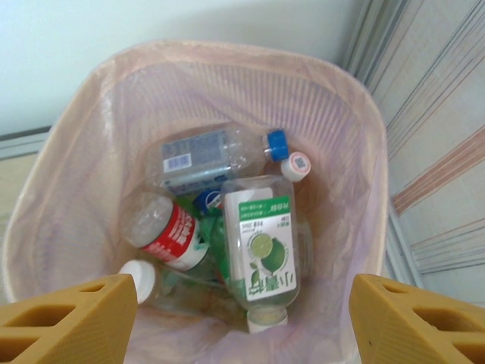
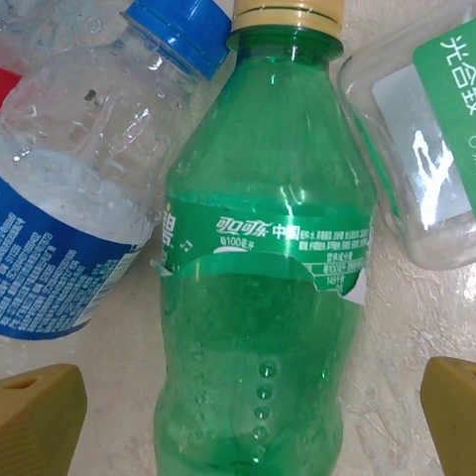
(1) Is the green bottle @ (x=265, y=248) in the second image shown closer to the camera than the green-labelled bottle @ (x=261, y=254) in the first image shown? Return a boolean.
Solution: true
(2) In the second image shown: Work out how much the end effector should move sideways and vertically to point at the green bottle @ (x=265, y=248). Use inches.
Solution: 0.1 to the right and 1.2 up
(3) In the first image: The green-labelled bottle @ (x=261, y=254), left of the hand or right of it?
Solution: right
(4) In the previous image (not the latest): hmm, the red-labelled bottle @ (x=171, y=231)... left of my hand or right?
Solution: left
